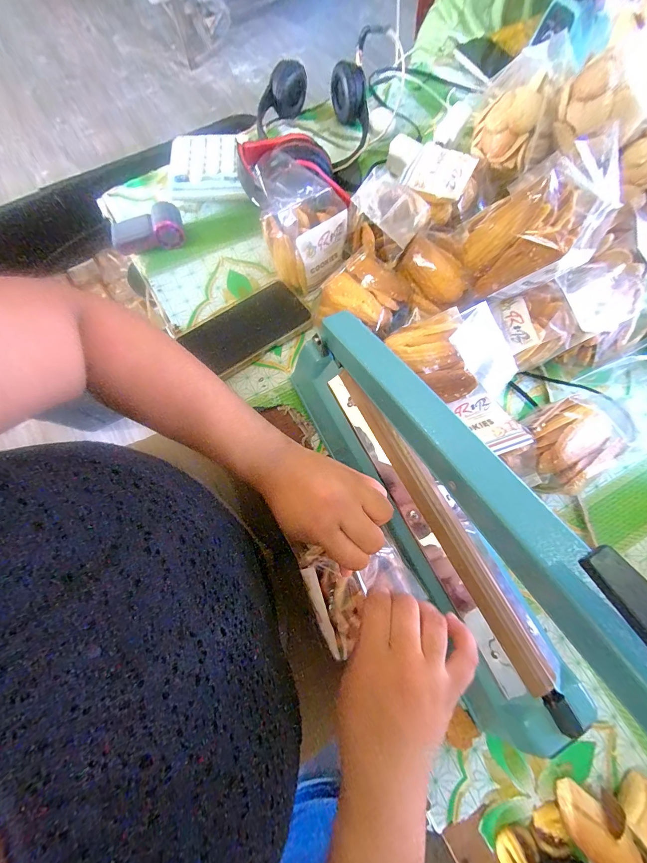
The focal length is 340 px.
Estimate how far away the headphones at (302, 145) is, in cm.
49.8
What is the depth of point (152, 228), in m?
0.447
